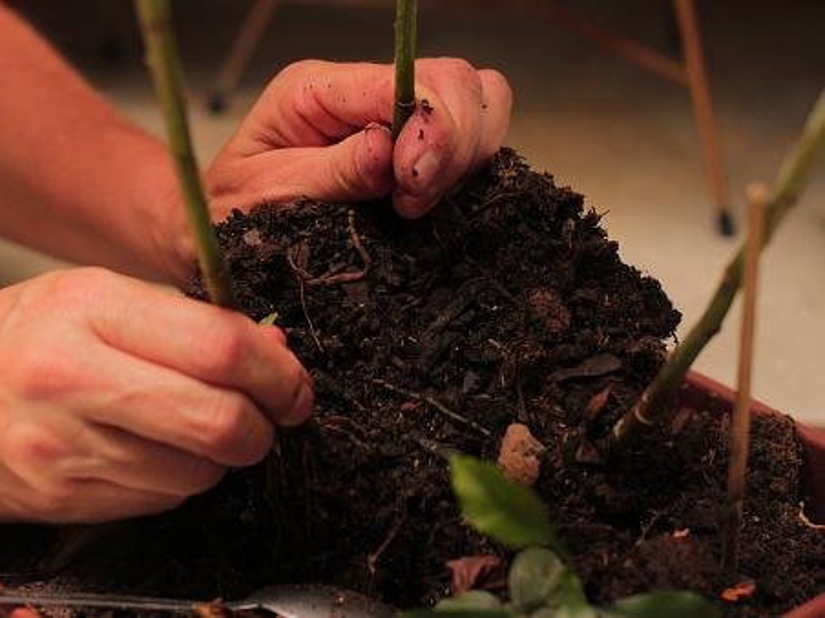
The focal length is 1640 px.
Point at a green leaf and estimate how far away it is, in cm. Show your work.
Pixel: (501, 505)
Endpoints: (451, 465), (564, 555)
Apparent span = √((564 - 451)² + (555 - 465)²) = 144 px
Actual span ≈ 5.0 cm
Depth = focal length · actual span / apparent span = 1640 · 5.0 / 144 = 56.9 cm
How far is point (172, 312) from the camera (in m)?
0.60
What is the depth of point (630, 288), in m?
0.71
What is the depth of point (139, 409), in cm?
59.5
